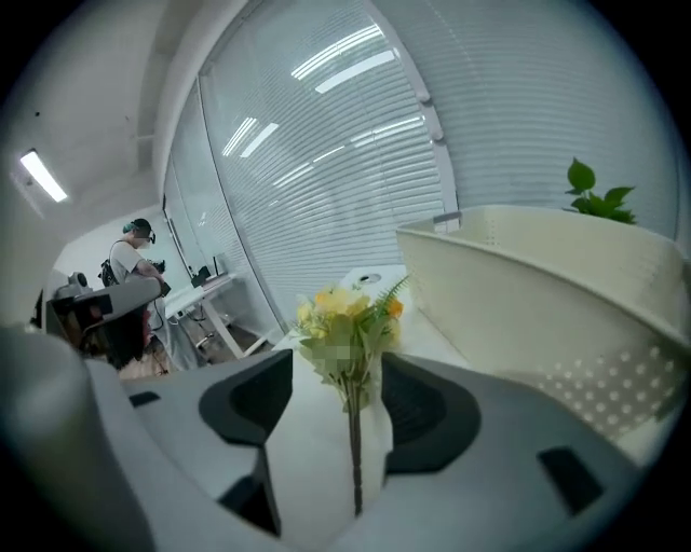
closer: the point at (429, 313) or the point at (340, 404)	The point at (340, 404).
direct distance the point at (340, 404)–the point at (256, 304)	127.8 cm.
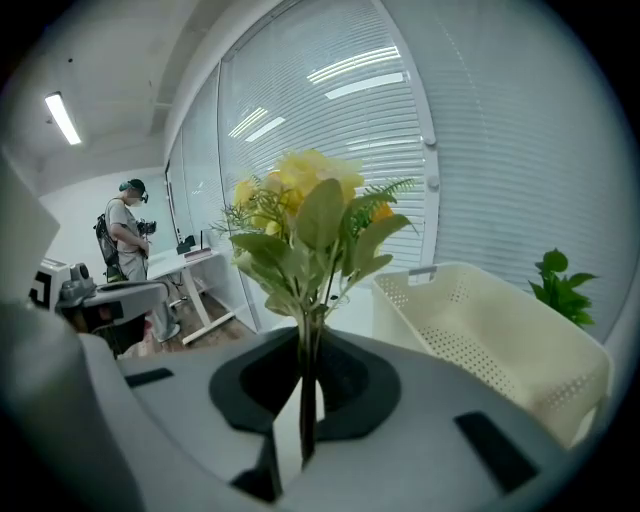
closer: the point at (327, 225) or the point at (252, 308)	The point at (327, 225).
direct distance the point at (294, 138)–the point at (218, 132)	73.7 cm.
